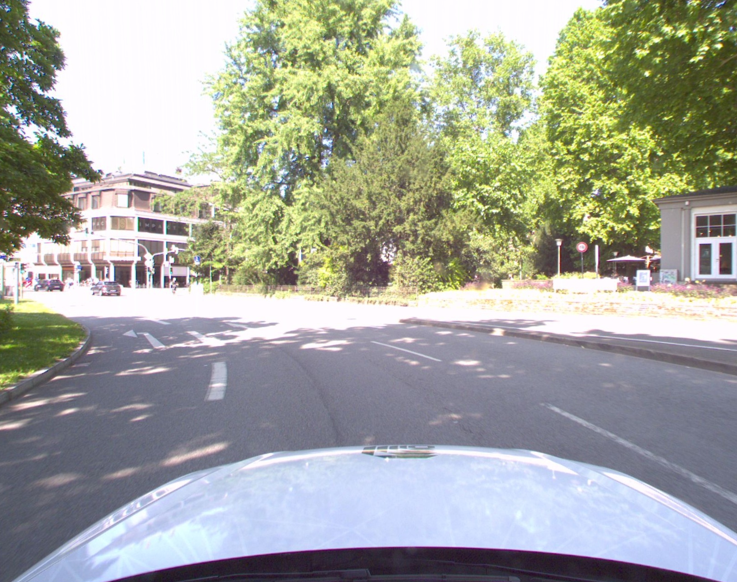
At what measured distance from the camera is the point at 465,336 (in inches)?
441

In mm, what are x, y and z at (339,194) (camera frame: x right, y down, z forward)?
(-1382, -4828, 22358)

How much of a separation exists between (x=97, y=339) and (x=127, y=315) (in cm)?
888

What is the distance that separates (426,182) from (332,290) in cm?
988

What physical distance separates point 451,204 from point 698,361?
18.8 metres

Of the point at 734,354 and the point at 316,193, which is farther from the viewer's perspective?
the point at 316,193

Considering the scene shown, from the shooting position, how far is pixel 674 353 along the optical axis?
24.3 ft

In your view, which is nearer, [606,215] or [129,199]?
[606,215]

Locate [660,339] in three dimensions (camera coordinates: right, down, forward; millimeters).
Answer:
(6105, 1000, 9002)

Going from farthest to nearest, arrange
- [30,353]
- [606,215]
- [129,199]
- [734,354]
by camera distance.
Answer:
[129,199], [606,215], [30,353], [734,354]

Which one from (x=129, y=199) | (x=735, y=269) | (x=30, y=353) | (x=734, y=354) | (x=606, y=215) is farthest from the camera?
(x=129, y=199)

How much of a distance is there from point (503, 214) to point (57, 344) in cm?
2501

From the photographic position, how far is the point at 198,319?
712 inches

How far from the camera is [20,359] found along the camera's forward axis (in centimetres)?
827

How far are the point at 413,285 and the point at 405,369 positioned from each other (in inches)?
624

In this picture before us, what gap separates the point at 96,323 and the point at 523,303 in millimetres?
16576

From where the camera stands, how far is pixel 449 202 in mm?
23931

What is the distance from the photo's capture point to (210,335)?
1285 cm

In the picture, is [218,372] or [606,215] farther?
[606,215]

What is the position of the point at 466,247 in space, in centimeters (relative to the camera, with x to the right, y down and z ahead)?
(584, -253, 2583)

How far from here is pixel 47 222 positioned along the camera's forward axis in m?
10.7

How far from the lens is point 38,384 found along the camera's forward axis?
7.16 meters

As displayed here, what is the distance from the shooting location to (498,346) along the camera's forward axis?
9627 millimetres
